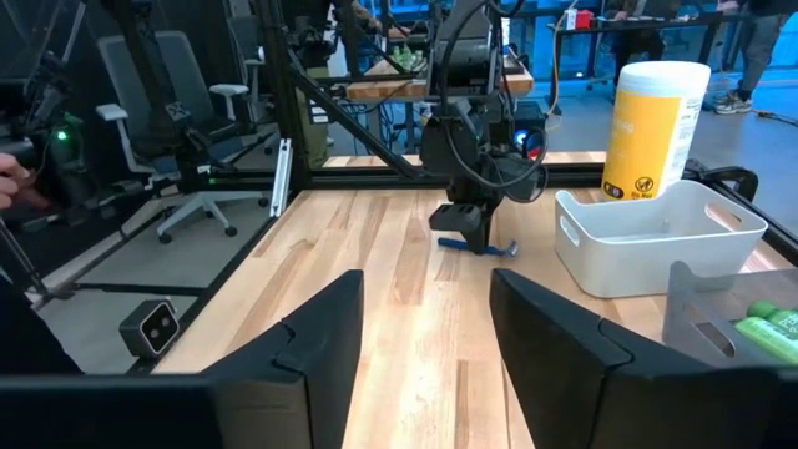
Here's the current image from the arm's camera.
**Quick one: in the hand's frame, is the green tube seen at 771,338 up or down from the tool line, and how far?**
down: 16.9cm

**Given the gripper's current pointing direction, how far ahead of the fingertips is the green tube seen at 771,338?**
20.7cm

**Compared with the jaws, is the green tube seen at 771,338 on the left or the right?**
right

